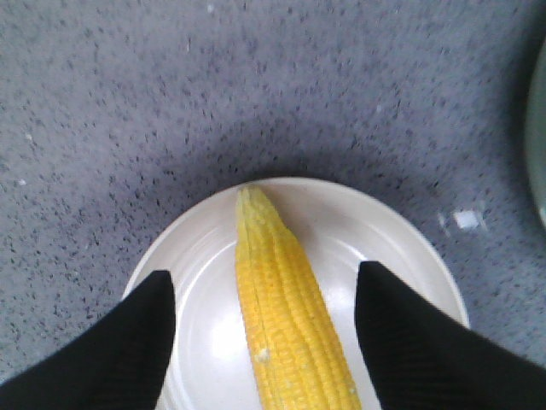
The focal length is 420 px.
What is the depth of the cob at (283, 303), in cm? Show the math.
Real span ≈ 3.8 cm
Opposite edges: (243, 315), (320, 292)
Span in the image = √((320 - 243)² + (315 - 292)²) = 80 px
Depth = focal length × real span / span in the image = 420 × 3.8 / 80 = 19.9 cm
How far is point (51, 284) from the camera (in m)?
0.263
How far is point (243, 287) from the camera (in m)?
0.206
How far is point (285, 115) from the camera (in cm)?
26.0
